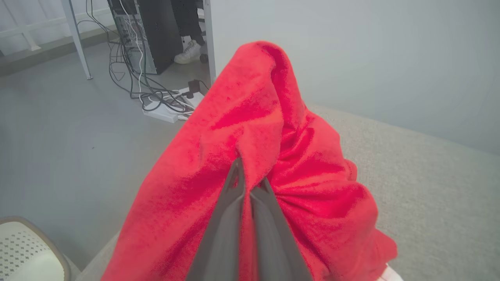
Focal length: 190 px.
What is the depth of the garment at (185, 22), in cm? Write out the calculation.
Physical span ~ 17.7 cm
Endpoints: (177, 24), (198, 20)
Span in the image = sqrt((198 - 177)**2 + (24 - 20)**2) = 21 px
Depth = focal length * physical span / span in the image = 190 * 17.7 / 21 = 160.1 cm
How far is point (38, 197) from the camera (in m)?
0.68
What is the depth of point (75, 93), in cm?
120.3
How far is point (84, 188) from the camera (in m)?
0.72
